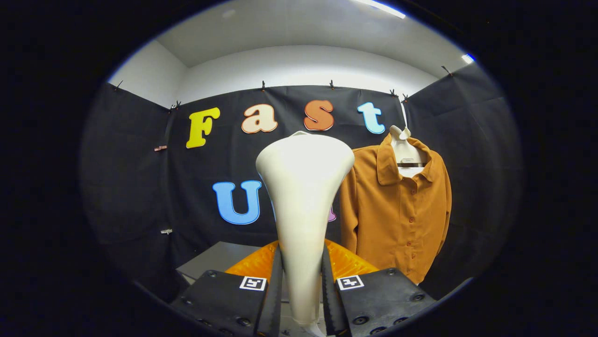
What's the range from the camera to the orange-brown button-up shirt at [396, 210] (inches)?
14.3 inches
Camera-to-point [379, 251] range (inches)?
13.7 inches
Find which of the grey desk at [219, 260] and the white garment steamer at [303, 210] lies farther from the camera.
the grey desk
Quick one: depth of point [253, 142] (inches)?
36.2 inches
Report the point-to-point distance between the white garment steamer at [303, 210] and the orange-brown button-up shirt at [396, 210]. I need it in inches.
14.9 inches
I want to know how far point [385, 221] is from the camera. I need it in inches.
14.3 inches
